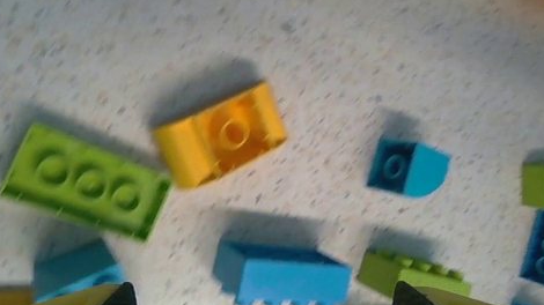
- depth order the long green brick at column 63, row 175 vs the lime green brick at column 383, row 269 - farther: the lime green brick
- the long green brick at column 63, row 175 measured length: 63 mm
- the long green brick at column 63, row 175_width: 31 mm
